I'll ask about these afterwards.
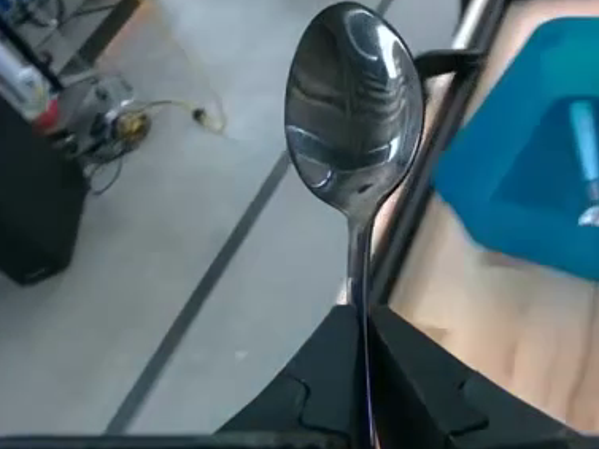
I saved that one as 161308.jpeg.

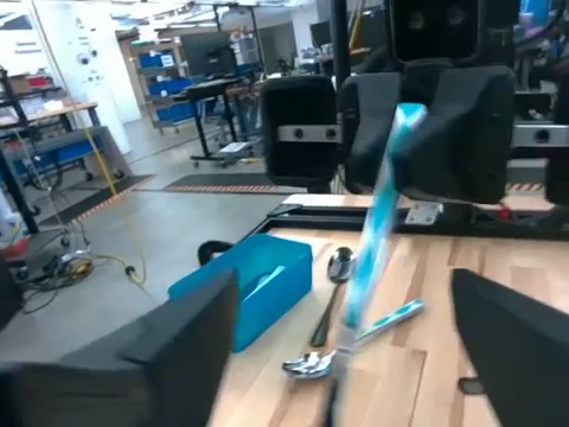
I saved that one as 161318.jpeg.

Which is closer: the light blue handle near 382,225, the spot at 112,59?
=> The light blue handle near 382,225.
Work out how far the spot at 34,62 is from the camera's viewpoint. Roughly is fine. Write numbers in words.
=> Four hundred sixty-one centimetres.
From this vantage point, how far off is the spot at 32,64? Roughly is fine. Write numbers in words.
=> Four hundred sixty centimetres.
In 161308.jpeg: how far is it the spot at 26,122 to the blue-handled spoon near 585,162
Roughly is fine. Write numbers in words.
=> Two hundred forty-two centimetres.
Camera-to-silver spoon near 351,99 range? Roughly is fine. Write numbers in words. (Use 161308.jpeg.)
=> Ten centimetres.
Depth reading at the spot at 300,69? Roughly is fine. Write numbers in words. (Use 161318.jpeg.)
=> Five hundred twenty centimetres.
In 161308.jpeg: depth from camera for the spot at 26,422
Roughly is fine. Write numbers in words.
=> One hundred sixty-nine centimetres.
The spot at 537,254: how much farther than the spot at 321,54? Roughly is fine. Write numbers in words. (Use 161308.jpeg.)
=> Twenty-two centimetres.
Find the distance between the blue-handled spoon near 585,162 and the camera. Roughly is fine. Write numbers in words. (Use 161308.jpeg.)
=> Thirty-seven centimetres.
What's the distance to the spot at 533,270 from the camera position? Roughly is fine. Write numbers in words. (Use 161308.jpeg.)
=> Thirty-four centimetres.
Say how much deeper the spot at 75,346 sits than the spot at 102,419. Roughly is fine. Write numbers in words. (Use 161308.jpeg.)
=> Twenty-seven centimetres.
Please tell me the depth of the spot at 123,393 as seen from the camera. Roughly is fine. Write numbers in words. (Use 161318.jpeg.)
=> Five centimetres.
